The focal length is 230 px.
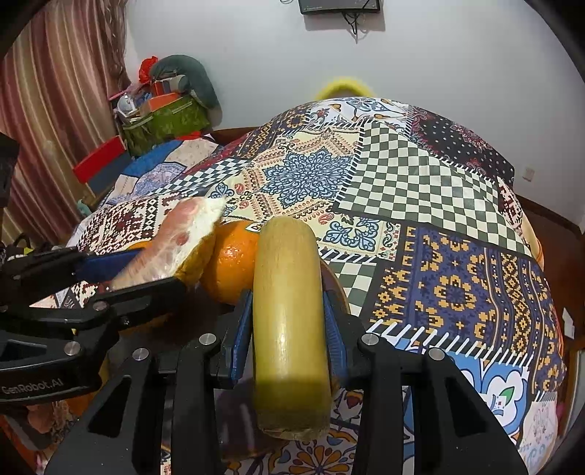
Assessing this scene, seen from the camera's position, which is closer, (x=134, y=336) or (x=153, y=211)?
(x=134, y=336)

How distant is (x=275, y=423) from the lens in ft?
0.226

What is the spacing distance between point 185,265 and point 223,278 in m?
0.030

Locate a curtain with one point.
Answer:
(55, 110)

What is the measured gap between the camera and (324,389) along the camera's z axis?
0.080 meters

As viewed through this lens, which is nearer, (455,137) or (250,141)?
(455,137)

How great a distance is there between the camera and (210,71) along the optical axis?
114.2 cm

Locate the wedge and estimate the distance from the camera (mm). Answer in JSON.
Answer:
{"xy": [183, 241], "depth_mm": 123}

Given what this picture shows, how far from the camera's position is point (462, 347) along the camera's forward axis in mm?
109

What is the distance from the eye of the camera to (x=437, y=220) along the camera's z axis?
0.643 feet

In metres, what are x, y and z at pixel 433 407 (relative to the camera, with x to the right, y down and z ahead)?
(0.044, 0.049, 0.042)

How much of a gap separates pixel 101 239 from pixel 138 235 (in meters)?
0.107

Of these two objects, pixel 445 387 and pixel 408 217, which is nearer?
pixel 445 387

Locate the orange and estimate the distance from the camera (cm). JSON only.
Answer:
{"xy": [234, 267], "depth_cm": 13.8}

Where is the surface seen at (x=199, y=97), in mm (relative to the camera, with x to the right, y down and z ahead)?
(-583, -980, 1221)

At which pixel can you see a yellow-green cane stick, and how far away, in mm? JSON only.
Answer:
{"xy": [289, 292], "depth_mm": 100}

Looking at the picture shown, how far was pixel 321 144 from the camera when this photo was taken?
1.119 feet

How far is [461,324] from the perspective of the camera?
11.9 cm

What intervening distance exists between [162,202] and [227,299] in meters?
0.210

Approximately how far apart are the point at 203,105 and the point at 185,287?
1.620 metres

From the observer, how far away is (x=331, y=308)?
9.9 cm
